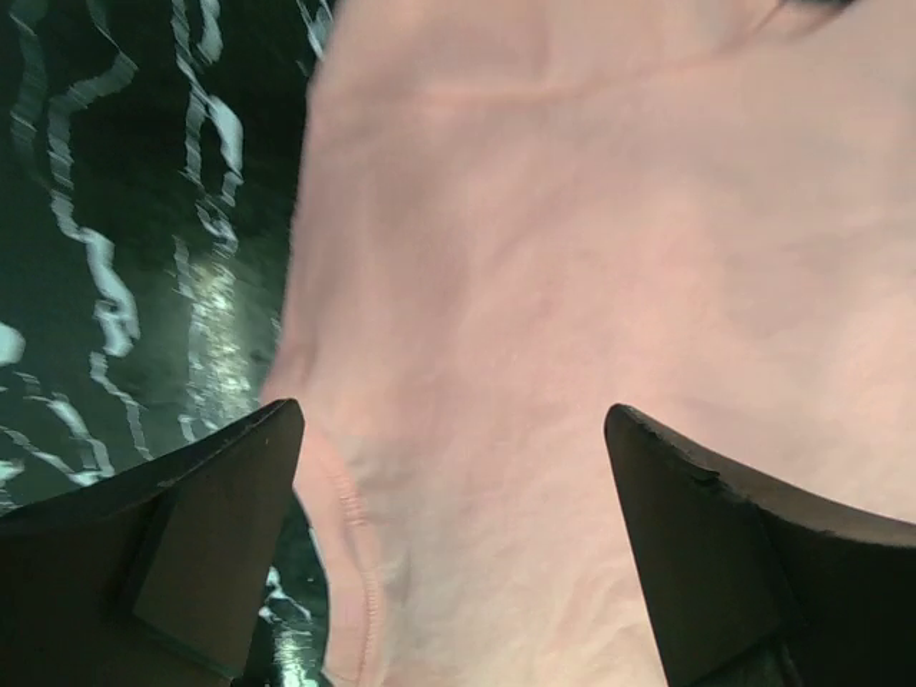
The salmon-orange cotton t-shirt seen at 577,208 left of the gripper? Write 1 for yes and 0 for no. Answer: 0
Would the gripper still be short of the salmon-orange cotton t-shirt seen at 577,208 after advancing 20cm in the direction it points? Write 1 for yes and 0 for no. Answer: 0
